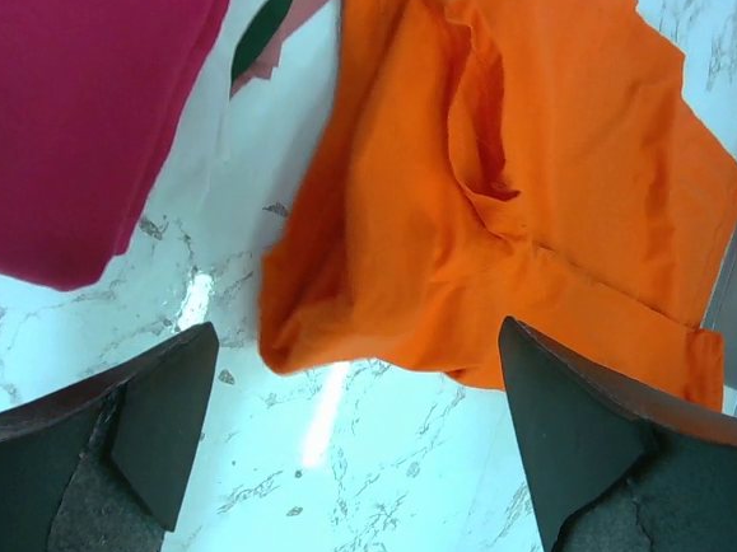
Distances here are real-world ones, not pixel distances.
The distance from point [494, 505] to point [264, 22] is 39.6 centimeters.
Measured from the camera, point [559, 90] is 35.8 centimeters away.
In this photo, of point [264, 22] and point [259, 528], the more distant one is point [259, 528].
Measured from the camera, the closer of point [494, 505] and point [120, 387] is point [120, 387].
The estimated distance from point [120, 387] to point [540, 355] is 9.0 centimeters.
